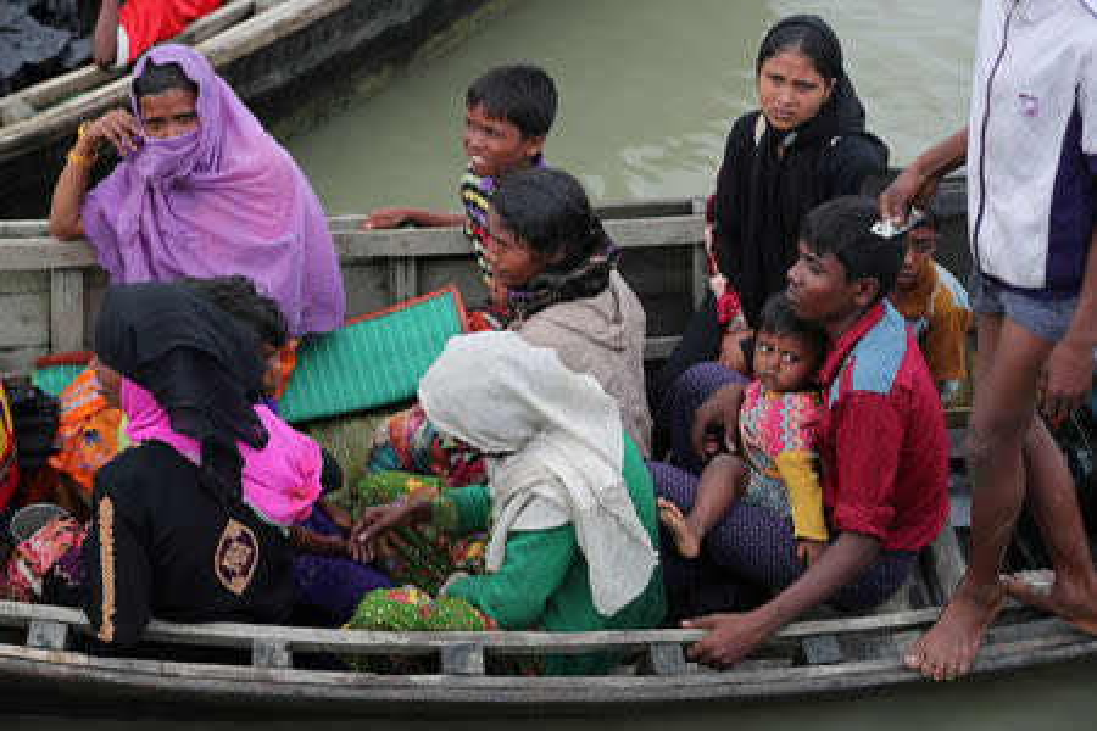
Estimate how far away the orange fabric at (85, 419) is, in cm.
342.6
